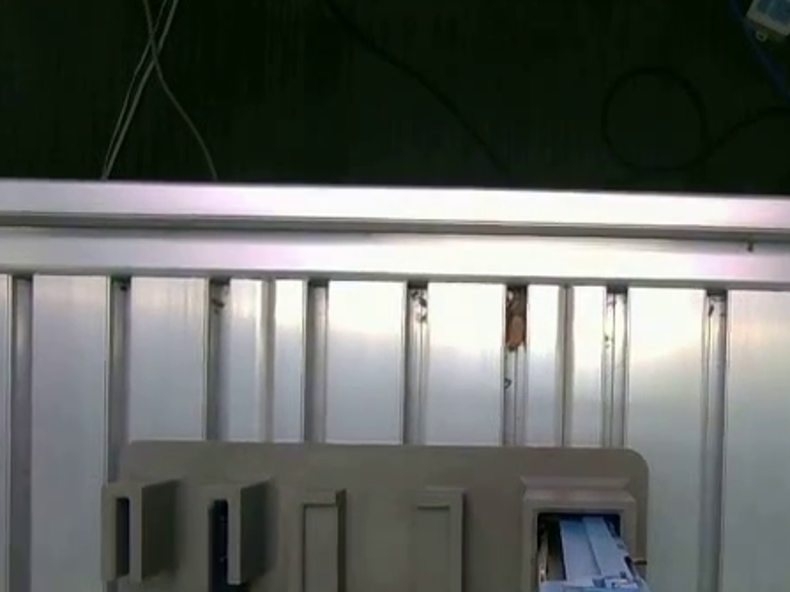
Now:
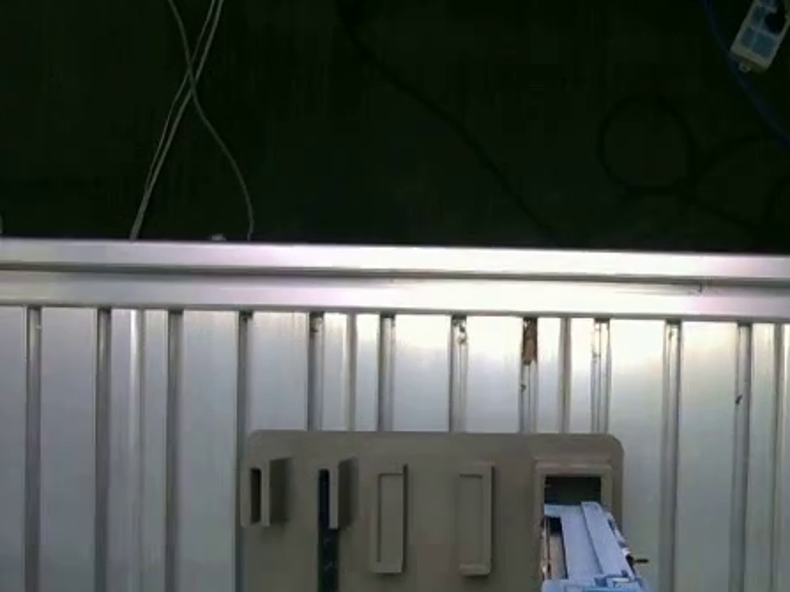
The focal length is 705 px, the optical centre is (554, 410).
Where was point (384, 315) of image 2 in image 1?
[314, 282]
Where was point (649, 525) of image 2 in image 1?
[684, 575]
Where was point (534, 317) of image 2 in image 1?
[523, 284]
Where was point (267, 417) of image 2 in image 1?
[151, 427]
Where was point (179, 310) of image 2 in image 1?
[27, 274]
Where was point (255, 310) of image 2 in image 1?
[133, 275]
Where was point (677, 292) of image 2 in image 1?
[720, 251]
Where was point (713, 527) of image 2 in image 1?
[771, 577]
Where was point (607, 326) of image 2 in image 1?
[623, 298]
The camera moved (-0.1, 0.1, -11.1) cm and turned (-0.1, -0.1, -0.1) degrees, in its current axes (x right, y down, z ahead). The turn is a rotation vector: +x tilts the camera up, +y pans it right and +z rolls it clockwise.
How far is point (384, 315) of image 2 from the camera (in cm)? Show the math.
In image 1: (314, 282)
Lens distortion: small
With the camera's turn undone = (314, 282) rotated by (0.1, 0.1, 0.1) degrees = (316, 280)
Parallax in x = 316 − 384 = -68 px
Pixels from centre = 316 − 554 = -238 px
Depth = (focal length × move right − pixels from centre × move ahead) ÷ parallax = (705 × (-0.1) − (-238) × (-11.1)) ÷ (-68) = (-70.5 − 2641.8) ÷ (-68) = -2712.3 ÷ (-68) = 39.9 cm
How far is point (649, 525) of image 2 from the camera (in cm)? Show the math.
In image 1: (684, 575)
Lens distortion: small
With the camera's turn undone = (684, 575) rotated by (0.1, 0.1, 0.1) degrees = (685, 574)
Parallax in y = 574 − 525 = 49 px
Pixels from centre = 574 − 410 = 164 px
Depth = (focal length × move down − pixels from centre × move ahead) ÷ parallax = (705 × 0.1 − 164 × (-11.1)) ÷ 49 = (70.5 − (-1820.4)) ÷ 49 = 1890.9 ÷ 49 = 38.6 cm
